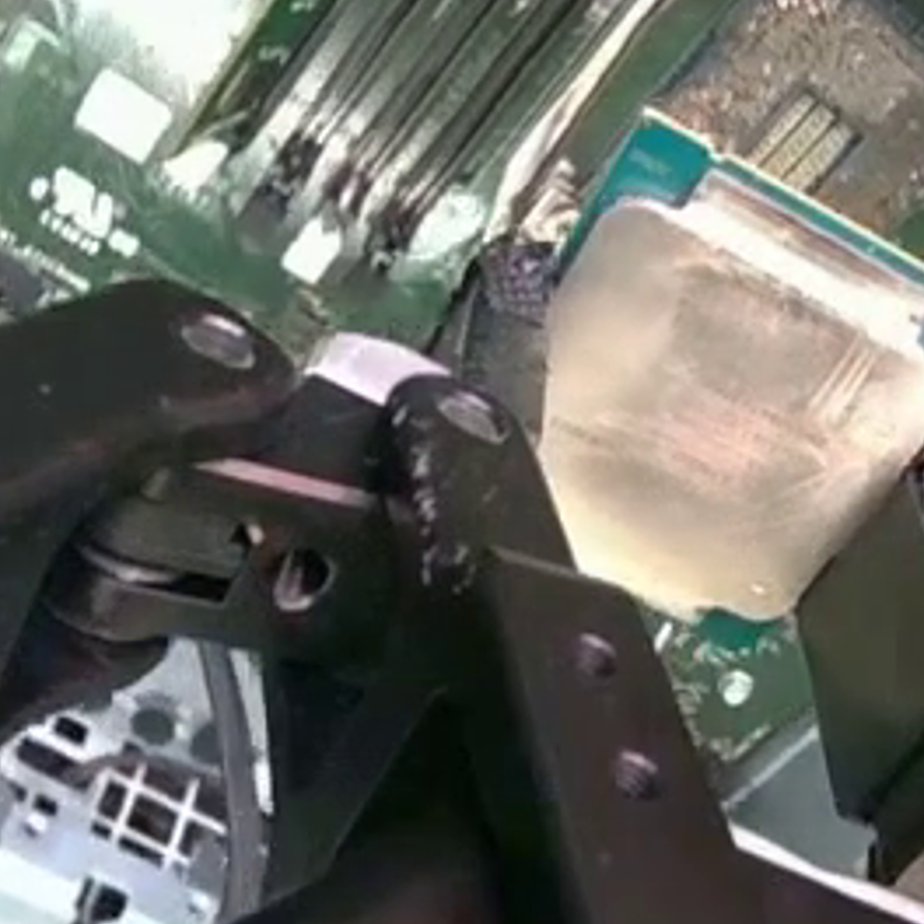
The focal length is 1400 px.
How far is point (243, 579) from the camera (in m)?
0.10
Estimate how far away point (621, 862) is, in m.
0.07
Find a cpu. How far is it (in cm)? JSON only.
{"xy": [743, 383], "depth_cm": 14.3}
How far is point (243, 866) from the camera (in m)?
0.26
